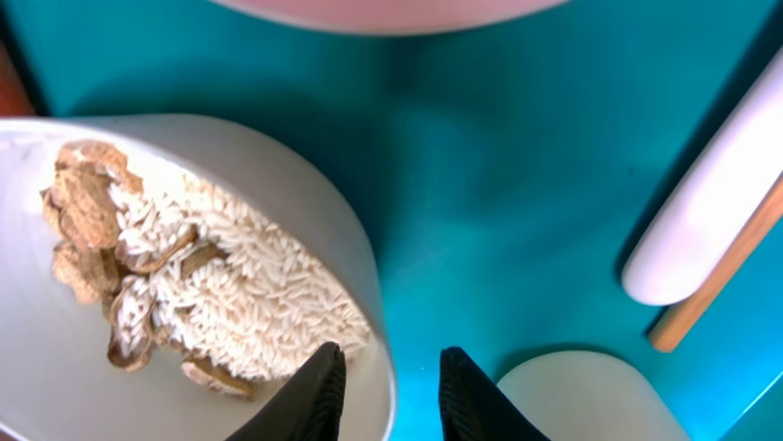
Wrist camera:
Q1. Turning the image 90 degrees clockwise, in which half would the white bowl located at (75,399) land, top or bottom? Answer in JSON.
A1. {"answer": "top"}

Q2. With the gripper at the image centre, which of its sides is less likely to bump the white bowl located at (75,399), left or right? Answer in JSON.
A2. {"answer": "right"}

